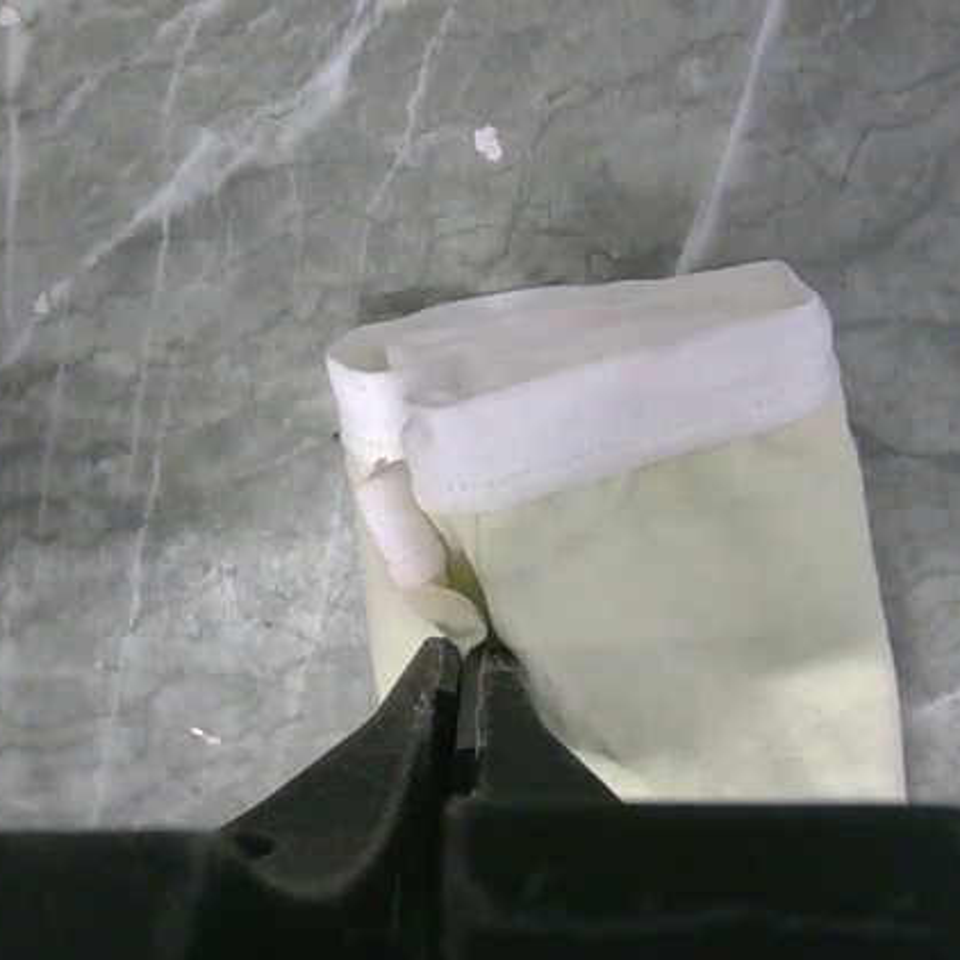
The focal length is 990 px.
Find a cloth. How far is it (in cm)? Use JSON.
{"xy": [603, 472], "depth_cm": 14.6}
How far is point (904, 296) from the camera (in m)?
0.148
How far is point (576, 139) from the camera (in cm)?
14.4
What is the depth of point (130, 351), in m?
0.165
